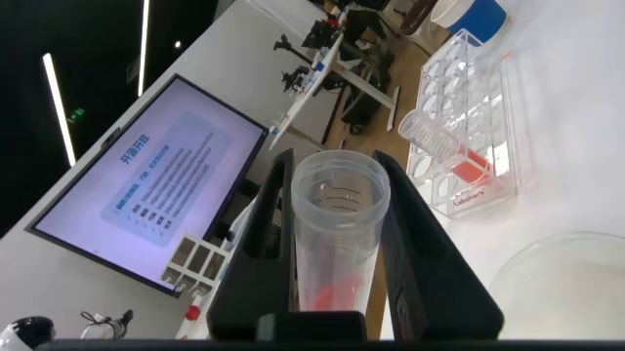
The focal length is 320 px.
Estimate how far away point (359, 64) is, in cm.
366.2
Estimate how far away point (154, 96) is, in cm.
308.8
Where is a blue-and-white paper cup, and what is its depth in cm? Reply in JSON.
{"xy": [474, 15], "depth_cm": 45.8}
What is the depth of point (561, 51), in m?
0.35
